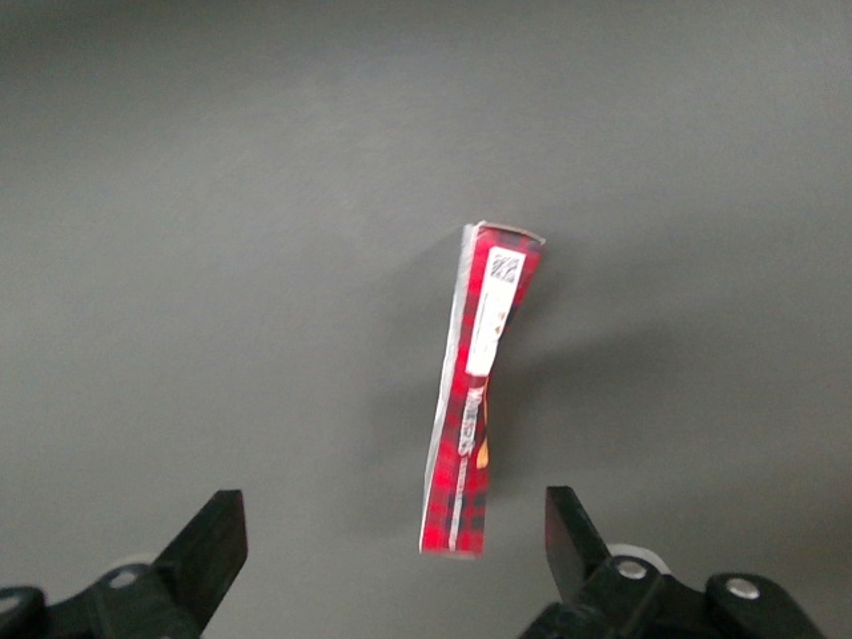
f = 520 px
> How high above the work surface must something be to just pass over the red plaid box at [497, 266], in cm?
Roughly 11.3 cm.
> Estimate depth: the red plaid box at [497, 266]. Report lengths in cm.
Roughly 29.1 cm.
